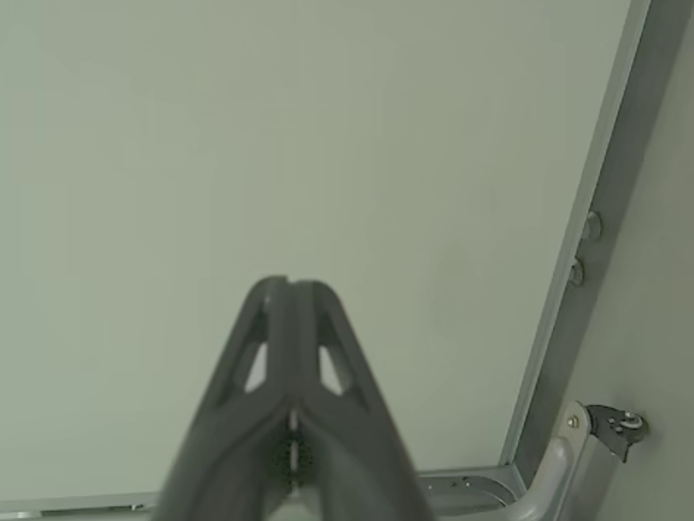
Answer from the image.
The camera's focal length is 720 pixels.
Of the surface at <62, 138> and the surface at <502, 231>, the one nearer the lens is the surface at <62, 138>.
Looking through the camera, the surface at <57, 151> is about 67 cm away.
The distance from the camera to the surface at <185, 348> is 83 cm.
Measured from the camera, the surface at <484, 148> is 77 cm away.
